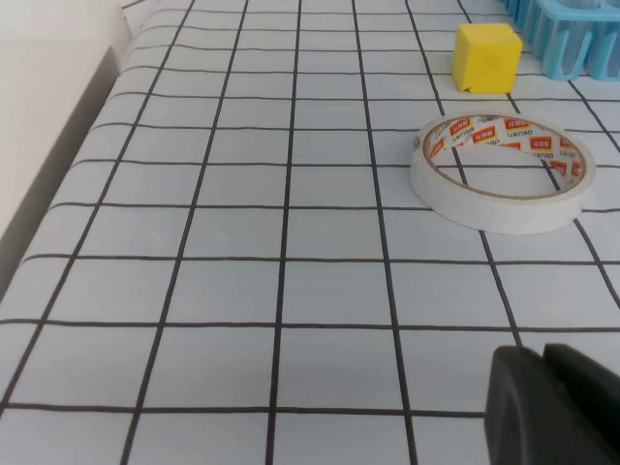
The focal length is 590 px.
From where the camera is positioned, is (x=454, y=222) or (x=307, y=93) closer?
(x=454, y=222)

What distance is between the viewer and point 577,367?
101 mm

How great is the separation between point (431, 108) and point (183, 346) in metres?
0.253

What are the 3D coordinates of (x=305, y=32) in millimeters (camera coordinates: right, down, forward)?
(-7, -182, 521)

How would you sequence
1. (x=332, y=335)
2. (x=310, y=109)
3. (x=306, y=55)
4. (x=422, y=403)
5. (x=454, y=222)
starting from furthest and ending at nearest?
(x=306, y=55) → (x=310, y=109) → (x=454, y=222) → (x=332, y=335) → (x=422, y=403)

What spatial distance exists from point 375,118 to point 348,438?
0.242 metres

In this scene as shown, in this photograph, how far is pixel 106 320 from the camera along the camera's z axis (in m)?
0.257

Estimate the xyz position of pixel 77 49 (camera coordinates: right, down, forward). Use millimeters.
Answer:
(-265, -212, 667)

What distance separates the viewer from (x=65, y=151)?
1.704 feet

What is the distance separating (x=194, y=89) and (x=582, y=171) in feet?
0.877

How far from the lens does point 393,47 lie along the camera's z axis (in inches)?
19.42

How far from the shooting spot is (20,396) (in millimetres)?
226

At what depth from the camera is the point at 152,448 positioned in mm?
210

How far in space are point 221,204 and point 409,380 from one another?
146 millimetres

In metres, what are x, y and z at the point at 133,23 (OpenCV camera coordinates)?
(-0.198, -0.237, 0.656)

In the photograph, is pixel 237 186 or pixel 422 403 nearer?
pixel 422 403

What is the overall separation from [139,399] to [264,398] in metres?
0.047

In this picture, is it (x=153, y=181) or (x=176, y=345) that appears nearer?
(x=176, y=345)

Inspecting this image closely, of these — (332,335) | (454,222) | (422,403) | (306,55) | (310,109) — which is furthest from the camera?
(306,55)

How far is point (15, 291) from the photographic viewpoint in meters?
0.271

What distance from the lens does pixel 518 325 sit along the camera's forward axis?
0.836 feet

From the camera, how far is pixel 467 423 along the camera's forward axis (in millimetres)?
218

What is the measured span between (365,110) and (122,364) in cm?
24.7
